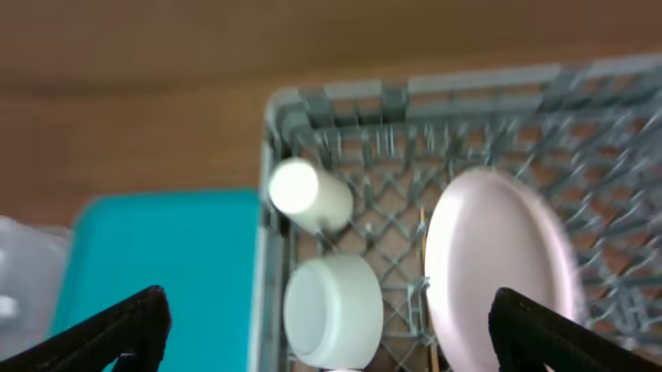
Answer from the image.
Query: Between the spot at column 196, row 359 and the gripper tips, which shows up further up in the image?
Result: the gripper tips
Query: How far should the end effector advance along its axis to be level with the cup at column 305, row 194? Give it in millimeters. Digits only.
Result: 229
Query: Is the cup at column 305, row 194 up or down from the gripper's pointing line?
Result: down
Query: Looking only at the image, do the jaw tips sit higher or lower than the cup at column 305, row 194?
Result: lower
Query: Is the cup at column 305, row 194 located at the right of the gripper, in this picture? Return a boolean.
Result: false
